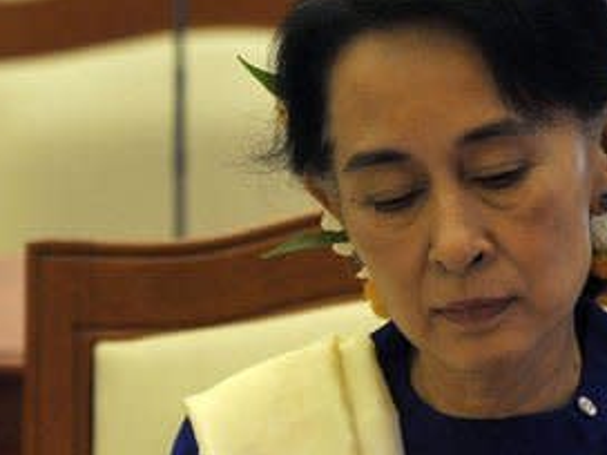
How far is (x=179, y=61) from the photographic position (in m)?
7.45

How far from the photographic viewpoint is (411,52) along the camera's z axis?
4.16 m

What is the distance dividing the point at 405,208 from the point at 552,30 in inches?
5.2

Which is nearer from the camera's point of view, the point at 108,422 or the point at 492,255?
the point at 492,255

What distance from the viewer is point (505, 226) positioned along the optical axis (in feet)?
13.6

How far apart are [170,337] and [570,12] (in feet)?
3.50

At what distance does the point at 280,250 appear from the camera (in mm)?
4663

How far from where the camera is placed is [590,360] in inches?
174

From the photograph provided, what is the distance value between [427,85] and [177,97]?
3.34 m

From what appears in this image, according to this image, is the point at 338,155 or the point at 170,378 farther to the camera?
the point at 170,378

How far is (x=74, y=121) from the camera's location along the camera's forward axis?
755 cm

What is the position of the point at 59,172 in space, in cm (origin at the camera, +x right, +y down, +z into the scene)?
(-25, -6, 754)

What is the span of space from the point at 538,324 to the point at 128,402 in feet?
3.25

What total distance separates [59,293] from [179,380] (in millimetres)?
104

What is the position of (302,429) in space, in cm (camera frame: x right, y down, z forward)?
(0, 12, 441)

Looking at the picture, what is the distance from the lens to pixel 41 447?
5.15 meters

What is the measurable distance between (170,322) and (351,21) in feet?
3.42

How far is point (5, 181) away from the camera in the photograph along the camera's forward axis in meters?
7.52

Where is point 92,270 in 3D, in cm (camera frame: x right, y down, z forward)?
(-15, 3, 519)

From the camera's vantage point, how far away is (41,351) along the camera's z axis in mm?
5177

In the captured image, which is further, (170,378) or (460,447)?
(170,378)
